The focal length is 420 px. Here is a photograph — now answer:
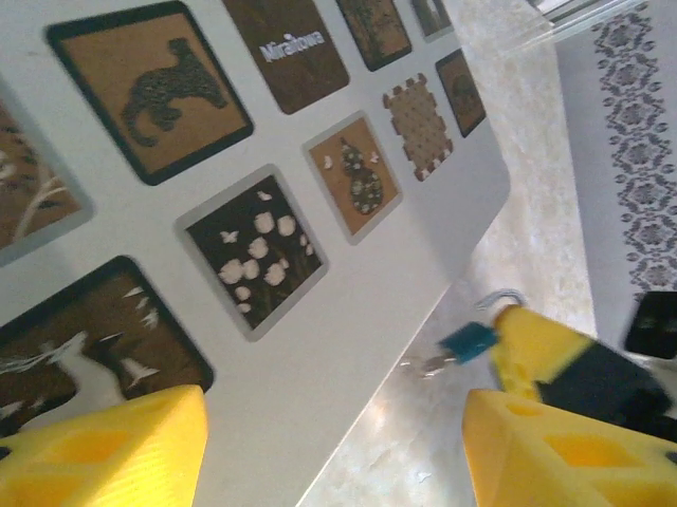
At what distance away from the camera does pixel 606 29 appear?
0.62 m

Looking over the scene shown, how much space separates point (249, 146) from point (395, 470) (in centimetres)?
23.7

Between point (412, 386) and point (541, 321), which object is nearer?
point (541, 321)

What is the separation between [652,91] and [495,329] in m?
0.59

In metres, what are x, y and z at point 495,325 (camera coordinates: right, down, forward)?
(0.085, 0.036, 0.215)

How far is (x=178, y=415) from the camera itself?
0.260 ft

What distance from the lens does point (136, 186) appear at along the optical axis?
9.7 centimetres

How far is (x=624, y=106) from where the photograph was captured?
0.61 metres

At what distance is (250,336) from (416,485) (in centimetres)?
23.2

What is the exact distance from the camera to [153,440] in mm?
69

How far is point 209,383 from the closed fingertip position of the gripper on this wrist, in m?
0.03

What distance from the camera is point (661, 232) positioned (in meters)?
0.59

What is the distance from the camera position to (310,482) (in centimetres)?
12.0

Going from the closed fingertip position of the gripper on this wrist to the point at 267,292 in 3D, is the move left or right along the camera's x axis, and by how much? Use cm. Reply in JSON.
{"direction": "left", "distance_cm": 1.9}

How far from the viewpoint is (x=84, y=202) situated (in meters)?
0.09

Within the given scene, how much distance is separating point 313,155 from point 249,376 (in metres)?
0.07

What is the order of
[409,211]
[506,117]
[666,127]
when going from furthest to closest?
[666,127] > [506,117] > [409,211]

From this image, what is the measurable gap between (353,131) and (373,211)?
30mm

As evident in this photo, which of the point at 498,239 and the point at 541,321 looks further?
the point at 498,239

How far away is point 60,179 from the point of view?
3.42 inches

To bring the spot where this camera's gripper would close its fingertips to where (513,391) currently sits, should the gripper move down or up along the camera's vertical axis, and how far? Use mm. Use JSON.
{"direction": "down", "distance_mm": 34}

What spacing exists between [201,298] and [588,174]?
71.3cm

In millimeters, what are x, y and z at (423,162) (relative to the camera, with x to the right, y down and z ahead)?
(40, -41, 179)

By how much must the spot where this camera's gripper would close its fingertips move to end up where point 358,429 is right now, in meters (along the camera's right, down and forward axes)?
(0.015, 0.071, 0.158)

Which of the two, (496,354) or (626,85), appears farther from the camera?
(626,85)

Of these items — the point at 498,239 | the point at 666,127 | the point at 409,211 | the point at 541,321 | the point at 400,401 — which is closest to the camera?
the point at 409,211

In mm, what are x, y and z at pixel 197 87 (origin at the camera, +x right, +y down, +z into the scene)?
(-36, -45, 110)
